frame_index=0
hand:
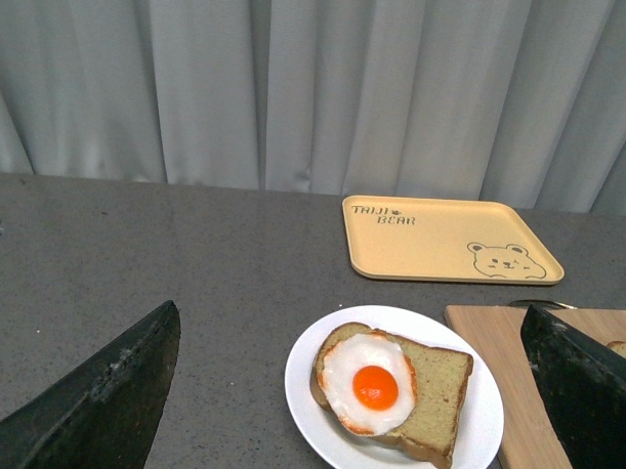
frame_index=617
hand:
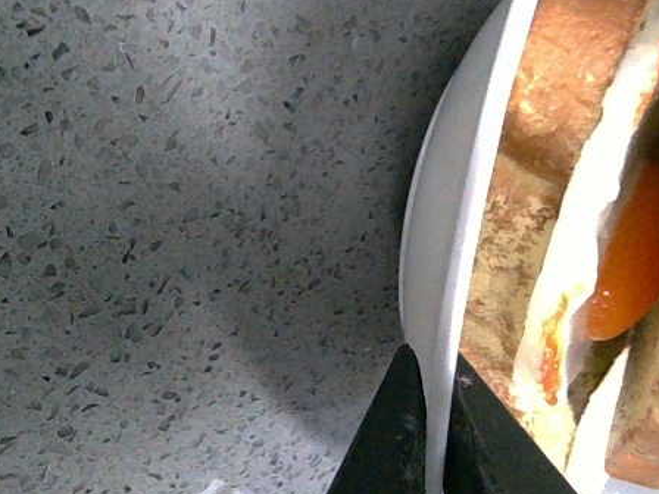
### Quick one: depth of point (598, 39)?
0.089 m

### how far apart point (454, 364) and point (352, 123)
0.060 m

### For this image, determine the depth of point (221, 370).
0.119 m

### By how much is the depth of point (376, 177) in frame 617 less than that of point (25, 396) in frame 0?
0.242 m

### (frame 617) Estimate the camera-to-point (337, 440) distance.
0.152 m

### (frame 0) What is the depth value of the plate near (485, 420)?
0.357 m

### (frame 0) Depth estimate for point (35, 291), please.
0.500 m

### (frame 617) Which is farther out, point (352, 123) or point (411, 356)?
point (352, 123)

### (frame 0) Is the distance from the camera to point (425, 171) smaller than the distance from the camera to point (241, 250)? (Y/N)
N

